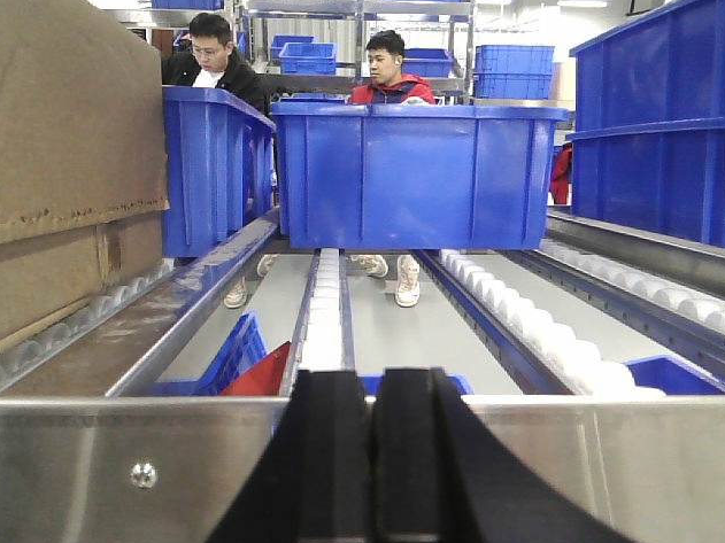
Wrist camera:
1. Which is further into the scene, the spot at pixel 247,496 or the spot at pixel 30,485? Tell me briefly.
Looks like the spot at pixel 30,485.
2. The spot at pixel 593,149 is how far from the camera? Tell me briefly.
96.3cm from the camera.
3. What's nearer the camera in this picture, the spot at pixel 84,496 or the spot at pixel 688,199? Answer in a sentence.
The spot at pixel 84,496 is the nearer one.
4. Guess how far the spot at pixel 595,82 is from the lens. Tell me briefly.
Somewhere near 93.1cm.
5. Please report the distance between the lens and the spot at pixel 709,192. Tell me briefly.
67.5cm, roughly.
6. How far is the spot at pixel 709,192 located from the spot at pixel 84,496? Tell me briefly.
Somewhere around 71.7cm.
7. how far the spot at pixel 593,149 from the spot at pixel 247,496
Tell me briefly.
About 100.2cm.
